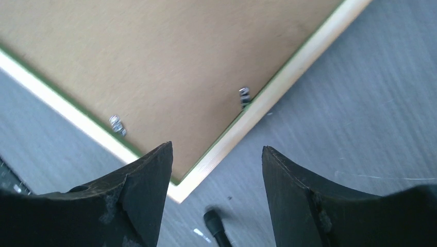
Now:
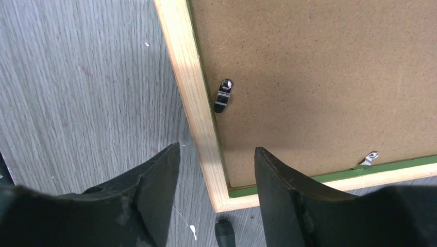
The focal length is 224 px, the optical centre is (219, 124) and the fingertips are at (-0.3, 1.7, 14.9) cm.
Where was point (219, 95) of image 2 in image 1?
[115, 127]
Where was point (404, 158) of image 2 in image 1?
[271, 75]
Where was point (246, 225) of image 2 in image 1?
[232, 208]
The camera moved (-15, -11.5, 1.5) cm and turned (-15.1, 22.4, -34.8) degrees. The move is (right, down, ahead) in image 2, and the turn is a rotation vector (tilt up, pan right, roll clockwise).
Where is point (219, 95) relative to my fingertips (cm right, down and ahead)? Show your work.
Same point in image 1: (115, 127)
Lens distortion: small
Without the rotation = (115, 127) rotated by (15.1, -22.4, 34.8) degrees = (15, -60)
Shift in x = 15 - 219 = -204 px
Pixels from centre = 15 - 219 = -204 px
Depth = (focal length * move right - pixels from centre * move ahead) / shift = (224 * (-15) - (-204) * 1.5) / (-204) = (-3360 - (-306)) / (-204) = -3054 / (-204) = 15.0 cm
Right of the camera = (x - centre x) * depth / focal length = (219 - 219) * 15.0 / 224 = 0.0 cm
Down from the camera = (y - centre y) * depth / focal length = (95 - 124) * 15.0 / 224 = -1.9 cm
From the fingertips = (right, down, depth) - fingertips = (0.0, -1.9, 15.0) - (-0.3, 1.7, 14.9) = (0.3, -3.6, 0.1) cm
Between the fingers? no
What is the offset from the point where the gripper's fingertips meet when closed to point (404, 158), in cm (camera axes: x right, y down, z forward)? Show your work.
Same point in image 1: (271, 75)
Lens distortion: small
Without the rotation = (271, 75) rotated by (15.1, -22.4, 34.8) degrees = (225, 29)
Shift in x = 225 - 404 = -179 px
Pixels from centre = 225 - 219 = 6 px
Depth = (focal length * move right - pixels from centre * move ahead) / shift = (224 * (-15) - 6 * 1.5) / (-179) = (-3360 - 9) / (-179) = -3369 / (-179) = 18.8 cm
Right of the camera ≈ 15.8 cm
Down from the camera ≈ 2.9 cm
From the fingertips = (right, down, depth) - fingertips = (15.8, 2.9, 18.8) - (-0.3, 1.7, 14.9) = (16.1, 1.2, 3.9) cm
Between the fingers? no
